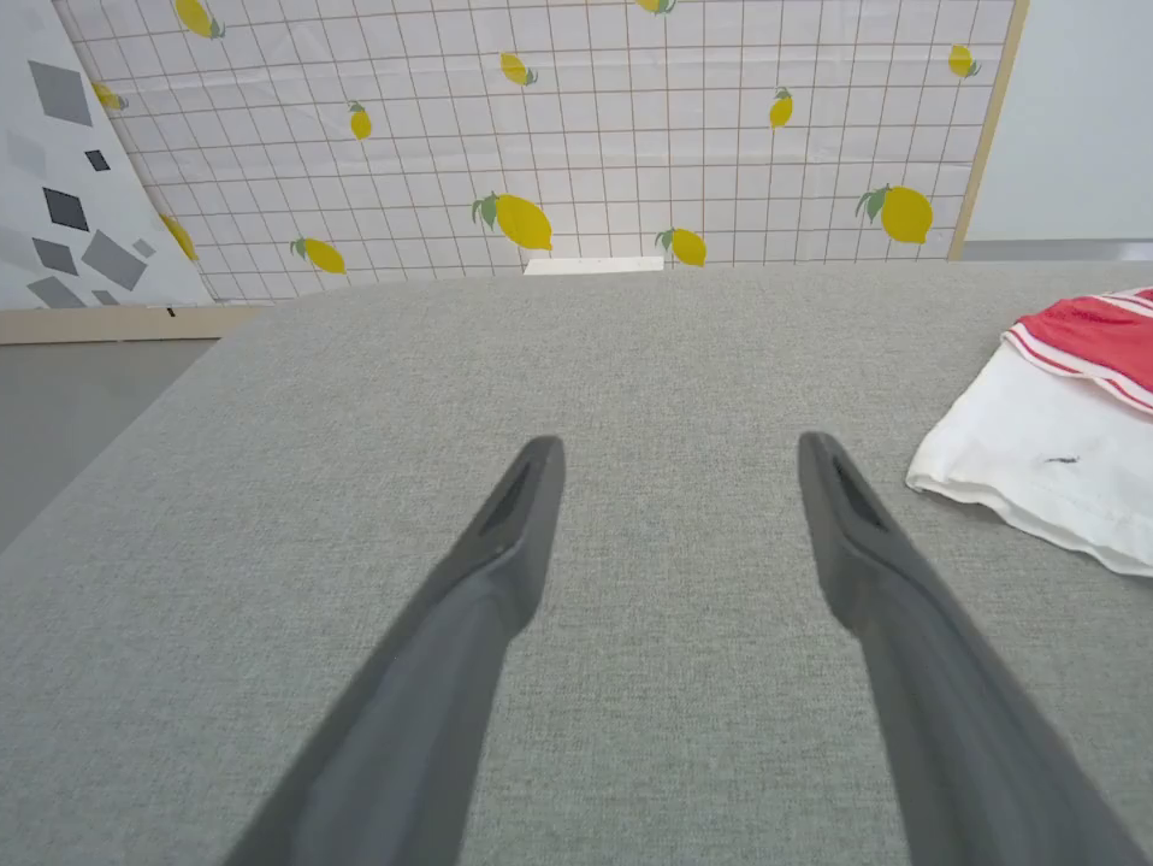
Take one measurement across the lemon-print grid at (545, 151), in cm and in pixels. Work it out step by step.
True size: about 124.9 cm
Edges: (129, 151), (973, 151)
Size in pixels = 973 - 129 = 844 px
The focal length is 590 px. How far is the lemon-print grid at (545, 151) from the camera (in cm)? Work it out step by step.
Distance = focal length * true size / size in pixels = 590 * 124.9 / 844 = 87.3 cm
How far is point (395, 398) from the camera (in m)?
0.316
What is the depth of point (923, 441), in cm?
26.2
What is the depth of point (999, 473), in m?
0.243
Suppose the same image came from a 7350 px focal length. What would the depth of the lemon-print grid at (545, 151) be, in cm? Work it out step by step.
Distance = focal length * true size / size in pixels = 7350 * 124.9 / 844 = 1087.7 cm
